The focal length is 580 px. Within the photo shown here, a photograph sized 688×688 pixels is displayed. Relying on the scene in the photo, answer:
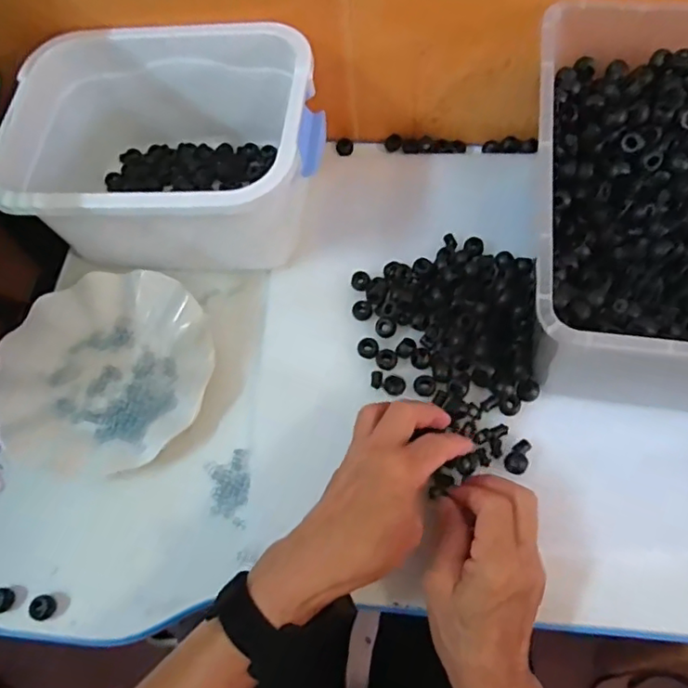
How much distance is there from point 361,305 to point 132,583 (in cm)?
28.3

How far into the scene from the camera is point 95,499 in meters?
0.454

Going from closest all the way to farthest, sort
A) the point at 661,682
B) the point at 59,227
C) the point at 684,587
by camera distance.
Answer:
the point at 684,587
the point at 59,227
the point at 661,682

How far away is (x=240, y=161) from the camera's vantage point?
22.99 inches

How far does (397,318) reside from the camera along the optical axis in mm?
487

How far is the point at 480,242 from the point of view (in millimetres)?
512

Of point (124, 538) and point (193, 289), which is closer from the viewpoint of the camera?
point (124, 538)

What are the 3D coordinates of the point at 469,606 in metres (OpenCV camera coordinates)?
(0.076, 0.160, 0.341)

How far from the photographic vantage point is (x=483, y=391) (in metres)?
0.464

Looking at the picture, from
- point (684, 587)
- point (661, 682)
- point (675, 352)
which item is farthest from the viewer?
point (661, 682)

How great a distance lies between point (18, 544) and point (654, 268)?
1.731 ft

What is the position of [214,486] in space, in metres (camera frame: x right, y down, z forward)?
(-0.101, 0.114, 0.451)

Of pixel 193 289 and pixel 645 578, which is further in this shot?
pixel 193 289

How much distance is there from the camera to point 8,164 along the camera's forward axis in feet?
1.606

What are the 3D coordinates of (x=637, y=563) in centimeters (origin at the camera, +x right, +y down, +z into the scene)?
(22.3, 16.7, 42.6)

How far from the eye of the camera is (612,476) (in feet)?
1.457

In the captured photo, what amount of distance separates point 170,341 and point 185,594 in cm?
21.1

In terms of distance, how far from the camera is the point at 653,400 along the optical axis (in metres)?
0.445

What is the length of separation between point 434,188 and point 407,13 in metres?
0.153

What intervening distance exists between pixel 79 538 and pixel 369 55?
472mm

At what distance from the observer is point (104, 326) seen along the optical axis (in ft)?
1.726

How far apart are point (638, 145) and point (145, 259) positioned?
1.402 ft

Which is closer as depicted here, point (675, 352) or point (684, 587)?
point (675, 352)
